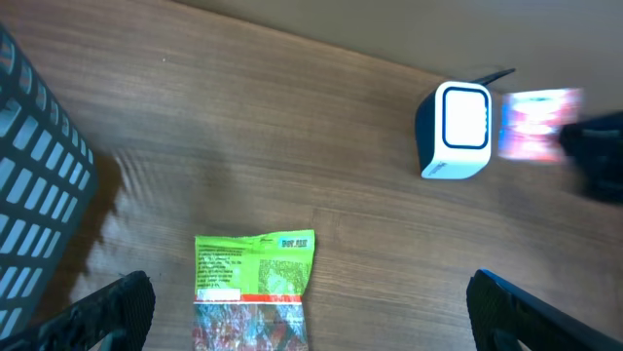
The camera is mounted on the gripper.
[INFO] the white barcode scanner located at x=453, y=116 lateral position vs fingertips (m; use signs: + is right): 0.19
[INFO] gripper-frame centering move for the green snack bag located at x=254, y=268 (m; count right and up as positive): [-0.06, -0.18]
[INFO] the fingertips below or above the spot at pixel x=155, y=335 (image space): above
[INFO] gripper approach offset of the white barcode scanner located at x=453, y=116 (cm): 35
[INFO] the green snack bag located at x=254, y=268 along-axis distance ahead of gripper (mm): 208
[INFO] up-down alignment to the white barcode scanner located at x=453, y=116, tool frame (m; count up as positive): -0.04
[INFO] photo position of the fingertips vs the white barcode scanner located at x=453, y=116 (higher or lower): lower
